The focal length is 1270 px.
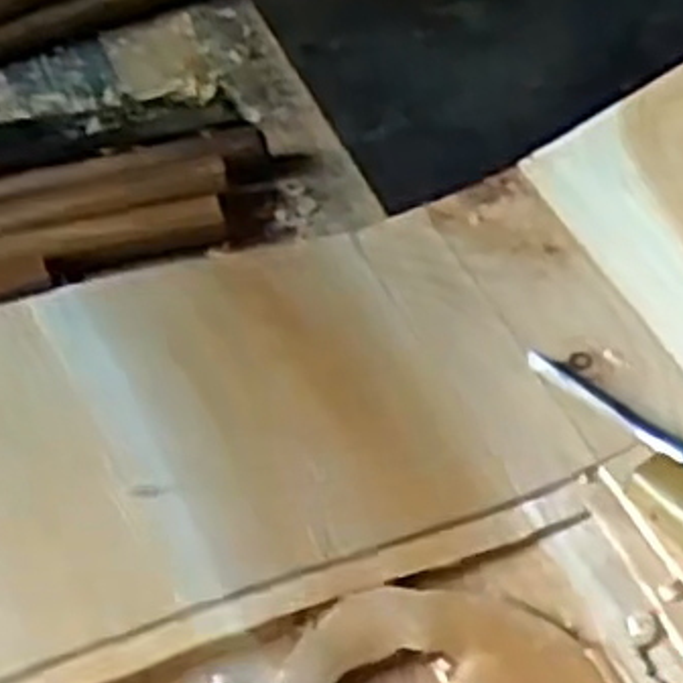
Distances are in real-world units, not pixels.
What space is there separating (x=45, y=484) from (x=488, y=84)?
3.540ft

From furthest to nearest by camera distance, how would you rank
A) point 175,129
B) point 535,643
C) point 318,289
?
1. point 175,129
2. point 318,289
3. point 535,643

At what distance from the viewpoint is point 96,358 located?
0.400m

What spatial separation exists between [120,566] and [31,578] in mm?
24

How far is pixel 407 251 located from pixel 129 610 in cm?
18.1

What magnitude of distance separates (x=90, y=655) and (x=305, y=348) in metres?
0.135

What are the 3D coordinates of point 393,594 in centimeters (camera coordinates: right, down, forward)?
(1.4, 7.0, 34.7)

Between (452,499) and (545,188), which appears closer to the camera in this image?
(452,499)

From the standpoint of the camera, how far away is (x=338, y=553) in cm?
35.4

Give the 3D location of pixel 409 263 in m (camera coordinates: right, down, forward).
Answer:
(0.025, -0.028, 0.456)

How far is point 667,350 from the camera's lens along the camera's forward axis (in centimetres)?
41.8

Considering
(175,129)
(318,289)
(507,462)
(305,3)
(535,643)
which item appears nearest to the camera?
(535,643)

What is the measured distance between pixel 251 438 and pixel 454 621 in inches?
3.39

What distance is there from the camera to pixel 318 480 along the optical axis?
376 millimetres

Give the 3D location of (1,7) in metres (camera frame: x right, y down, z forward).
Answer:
(-0.156, -0.153, 0.609)

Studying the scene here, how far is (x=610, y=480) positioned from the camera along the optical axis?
38.6 cm

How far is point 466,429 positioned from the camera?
1.313 ft

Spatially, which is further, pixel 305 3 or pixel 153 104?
pixel 305 3

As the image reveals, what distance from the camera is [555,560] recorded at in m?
0.368

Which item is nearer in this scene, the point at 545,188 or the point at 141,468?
the point at 141,468

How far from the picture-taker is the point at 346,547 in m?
0.355

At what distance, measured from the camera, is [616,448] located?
394 mm

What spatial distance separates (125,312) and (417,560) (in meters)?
0.131
